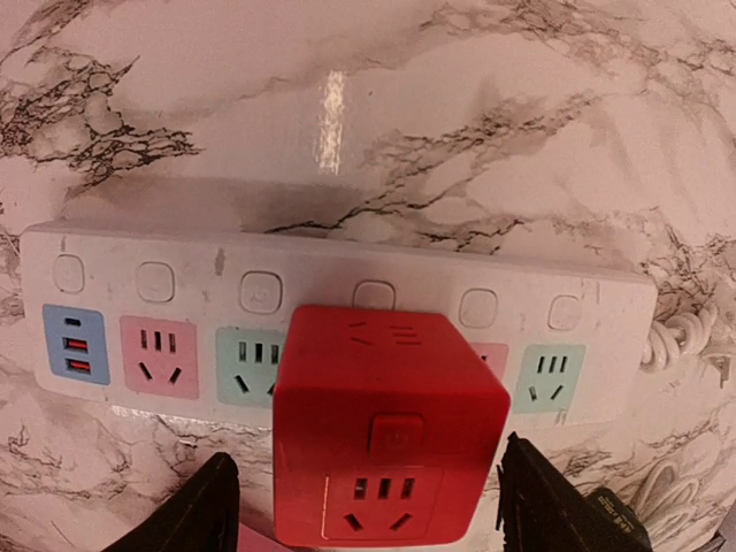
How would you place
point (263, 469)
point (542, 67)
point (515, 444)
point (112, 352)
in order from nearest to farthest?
point (515, 444), point (112, 352), point (542, 67), point (263, 469)

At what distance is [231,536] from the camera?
0.272 ft

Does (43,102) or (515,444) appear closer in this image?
(515,444)

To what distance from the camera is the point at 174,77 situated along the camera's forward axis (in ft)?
0.49

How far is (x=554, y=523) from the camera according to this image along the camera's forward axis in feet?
0.21

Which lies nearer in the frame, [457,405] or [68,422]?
[457,405]

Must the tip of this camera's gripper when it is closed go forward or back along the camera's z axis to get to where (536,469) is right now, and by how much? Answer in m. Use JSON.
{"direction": "back", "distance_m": 0.017}

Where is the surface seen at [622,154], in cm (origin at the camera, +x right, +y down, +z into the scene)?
(14.2, -6.4, 17.5)

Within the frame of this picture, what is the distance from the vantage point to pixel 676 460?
230 mm

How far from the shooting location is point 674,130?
6.89 inches

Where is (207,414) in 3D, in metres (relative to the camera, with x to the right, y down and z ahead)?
(-0.063, 0.059, 0.151)

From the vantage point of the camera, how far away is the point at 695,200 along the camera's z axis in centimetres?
18.5

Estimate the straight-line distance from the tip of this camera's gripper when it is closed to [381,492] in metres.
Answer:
0.01

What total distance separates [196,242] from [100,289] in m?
0.05

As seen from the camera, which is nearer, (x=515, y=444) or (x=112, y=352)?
(x=515, y=444)

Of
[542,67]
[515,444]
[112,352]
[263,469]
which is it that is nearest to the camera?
[515,444]

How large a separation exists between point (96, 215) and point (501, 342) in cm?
19.1

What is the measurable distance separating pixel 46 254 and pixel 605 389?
26.4cm

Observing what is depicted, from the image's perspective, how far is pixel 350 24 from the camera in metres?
0.15

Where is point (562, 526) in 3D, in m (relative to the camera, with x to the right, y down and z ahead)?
(0.040, 0.050, 0.060)

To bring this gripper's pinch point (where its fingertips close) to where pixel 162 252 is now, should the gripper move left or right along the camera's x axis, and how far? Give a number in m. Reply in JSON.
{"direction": "left", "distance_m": 0.074}

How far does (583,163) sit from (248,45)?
0.17 metres

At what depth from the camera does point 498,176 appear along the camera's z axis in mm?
172

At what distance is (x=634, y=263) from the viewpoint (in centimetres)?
18.8

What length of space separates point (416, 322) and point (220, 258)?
7.4 cm

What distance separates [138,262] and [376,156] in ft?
0.35

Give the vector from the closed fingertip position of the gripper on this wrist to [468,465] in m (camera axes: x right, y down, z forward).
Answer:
(0.028, 0.000, 0.002)
